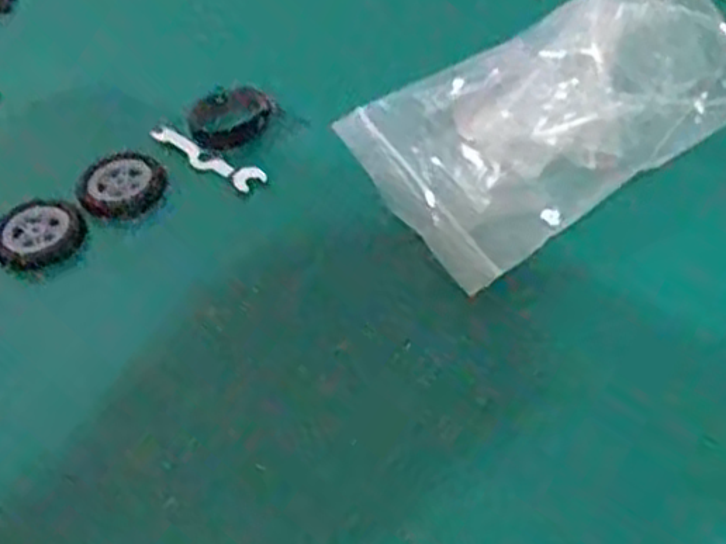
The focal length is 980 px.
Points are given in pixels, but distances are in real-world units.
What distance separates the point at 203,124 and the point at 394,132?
0.294 ft

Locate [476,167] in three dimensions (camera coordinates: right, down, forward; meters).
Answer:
(0.045, -0.041, 0.385)

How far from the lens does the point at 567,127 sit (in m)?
0.406

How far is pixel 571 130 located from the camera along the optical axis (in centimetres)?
40.6

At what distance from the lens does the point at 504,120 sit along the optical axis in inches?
16.05

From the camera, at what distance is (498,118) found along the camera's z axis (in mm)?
408

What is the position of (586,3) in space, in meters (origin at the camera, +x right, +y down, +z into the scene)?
(0.099, -0.120, 0.433)

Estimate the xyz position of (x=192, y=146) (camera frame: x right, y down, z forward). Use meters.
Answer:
(-0.077, -0.056, 0.445)

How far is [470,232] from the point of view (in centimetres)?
38.1

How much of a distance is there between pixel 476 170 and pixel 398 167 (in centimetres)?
4.2

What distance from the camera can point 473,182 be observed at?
1.256ft

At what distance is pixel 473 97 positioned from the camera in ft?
1.357

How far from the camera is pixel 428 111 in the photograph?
1.386 ft

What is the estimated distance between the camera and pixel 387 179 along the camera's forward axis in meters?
0.413
